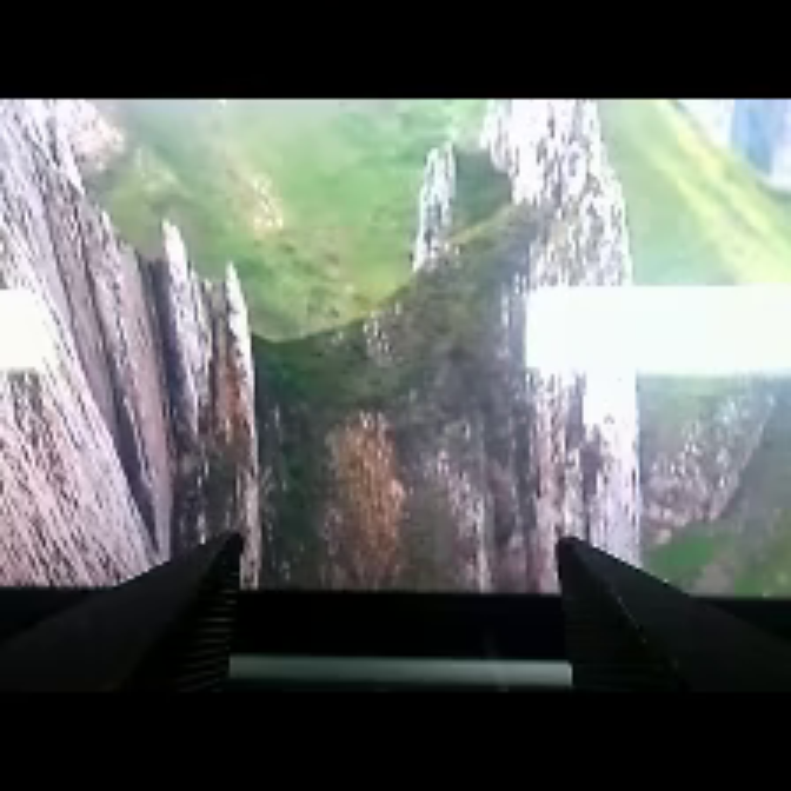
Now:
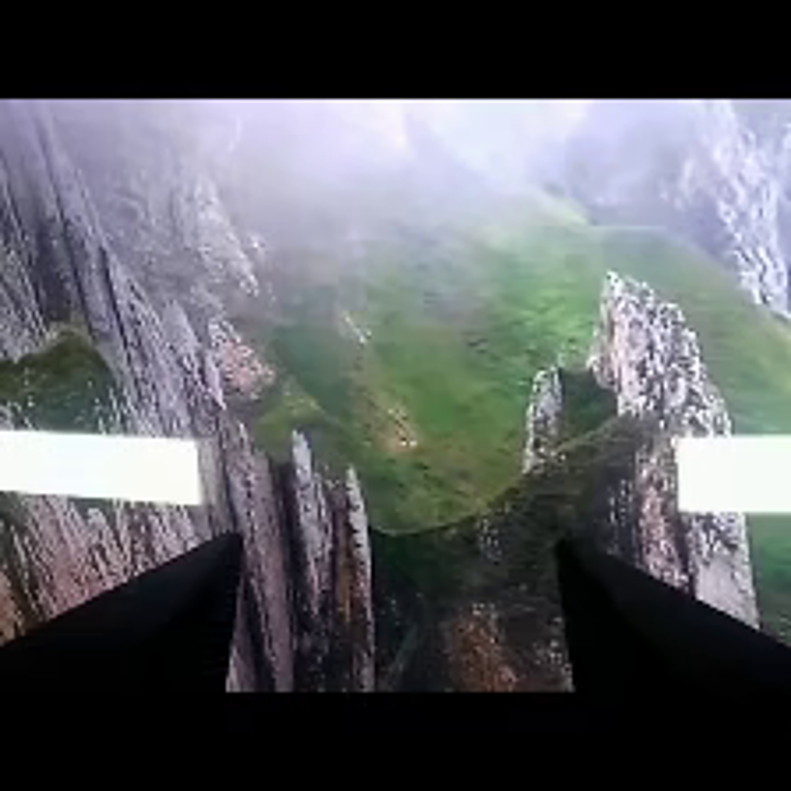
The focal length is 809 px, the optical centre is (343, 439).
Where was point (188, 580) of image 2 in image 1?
on the gripper
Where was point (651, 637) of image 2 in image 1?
on the gripper
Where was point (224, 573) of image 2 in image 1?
on the gripper
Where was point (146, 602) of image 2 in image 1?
on the gripper
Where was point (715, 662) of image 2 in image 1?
on the gripper
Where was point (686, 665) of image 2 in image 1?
on the gripper
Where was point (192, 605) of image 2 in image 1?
on the gripper
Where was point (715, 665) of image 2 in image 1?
on the gripper
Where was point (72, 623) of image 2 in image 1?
on the gripper
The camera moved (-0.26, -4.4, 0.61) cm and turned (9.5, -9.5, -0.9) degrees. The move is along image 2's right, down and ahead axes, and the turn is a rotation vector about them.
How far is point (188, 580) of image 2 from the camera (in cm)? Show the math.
In image 1: it moves with the camera, so can't triangulate
Estimated depth ≈ 13.7 cm
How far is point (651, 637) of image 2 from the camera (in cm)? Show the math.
In image 1: it moves with the camera, so can't triangulate
Estimated depth ≈ 12.0 cm
